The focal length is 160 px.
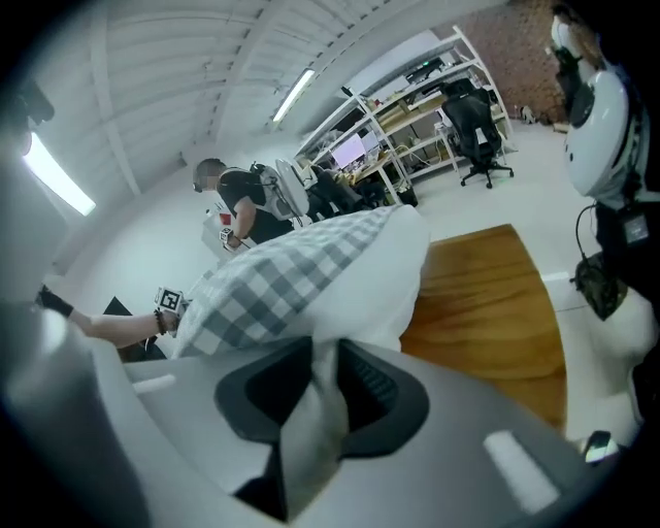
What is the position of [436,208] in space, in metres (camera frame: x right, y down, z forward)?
(0.930, -0.467, 1.155)

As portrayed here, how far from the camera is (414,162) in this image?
193.5cm

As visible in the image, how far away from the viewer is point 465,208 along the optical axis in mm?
943

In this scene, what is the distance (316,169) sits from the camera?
1.480 metres

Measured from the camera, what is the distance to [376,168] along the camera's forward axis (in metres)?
1.489

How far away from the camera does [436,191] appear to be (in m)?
1.288

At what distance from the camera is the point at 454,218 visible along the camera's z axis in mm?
972

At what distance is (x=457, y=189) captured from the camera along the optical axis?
1112 millimetres

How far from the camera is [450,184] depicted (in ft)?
3.982

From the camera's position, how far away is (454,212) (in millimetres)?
999
